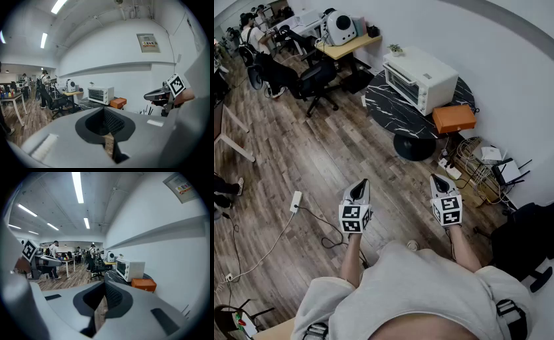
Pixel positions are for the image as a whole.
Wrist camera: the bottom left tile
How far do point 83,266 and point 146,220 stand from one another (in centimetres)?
414.5

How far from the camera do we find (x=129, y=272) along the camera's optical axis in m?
0.523

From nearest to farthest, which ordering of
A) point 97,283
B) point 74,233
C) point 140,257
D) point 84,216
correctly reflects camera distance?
1. point 97,283
2. point 140,257
3. point 84,216
4. point 74,233

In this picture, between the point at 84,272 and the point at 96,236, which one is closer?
the point at 84,272

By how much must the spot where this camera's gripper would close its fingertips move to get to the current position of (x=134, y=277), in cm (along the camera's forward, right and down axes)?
(42.9, 35.7, 21.3)

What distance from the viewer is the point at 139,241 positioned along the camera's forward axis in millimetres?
999

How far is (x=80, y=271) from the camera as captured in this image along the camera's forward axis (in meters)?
2.586

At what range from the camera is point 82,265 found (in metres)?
3.750

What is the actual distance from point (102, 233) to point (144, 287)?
185.70 inches

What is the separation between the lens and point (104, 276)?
72.8 centimetres

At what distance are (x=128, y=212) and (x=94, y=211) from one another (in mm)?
1871

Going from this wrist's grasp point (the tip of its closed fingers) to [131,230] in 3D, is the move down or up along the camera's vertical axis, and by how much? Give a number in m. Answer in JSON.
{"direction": "up", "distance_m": 0.672}

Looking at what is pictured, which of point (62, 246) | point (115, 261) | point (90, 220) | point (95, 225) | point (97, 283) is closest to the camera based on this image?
point (97, 283)

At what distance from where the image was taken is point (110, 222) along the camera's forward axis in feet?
9.691

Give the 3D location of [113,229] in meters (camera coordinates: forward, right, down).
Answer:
(2.433, 0.392, -1.427)

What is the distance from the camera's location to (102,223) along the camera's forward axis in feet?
9.837

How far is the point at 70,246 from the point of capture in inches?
181.22

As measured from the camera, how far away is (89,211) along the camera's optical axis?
1.992 m

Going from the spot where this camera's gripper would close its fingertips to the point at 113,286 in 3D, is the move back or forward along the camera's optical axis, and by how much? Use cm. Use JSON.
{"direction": "back", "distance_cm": 2.8}

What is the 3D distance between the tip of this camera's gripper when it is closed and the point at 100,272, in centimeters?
202.1

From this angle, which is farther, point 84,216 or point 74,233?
point 74,233

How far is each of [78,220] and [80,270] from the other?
3234 mm

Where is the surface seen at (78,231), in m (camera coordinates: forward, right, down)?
(3.806, -2.504, -2.217)

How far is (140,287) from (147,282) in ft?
0.386

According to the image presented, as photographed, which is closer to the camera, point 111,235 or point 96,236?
point 111,235

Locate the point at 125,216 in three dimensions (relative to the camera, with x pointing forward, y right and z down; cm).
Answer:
(129.2, 62.0, -128.2)

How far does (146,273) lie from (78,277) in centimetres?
235.5
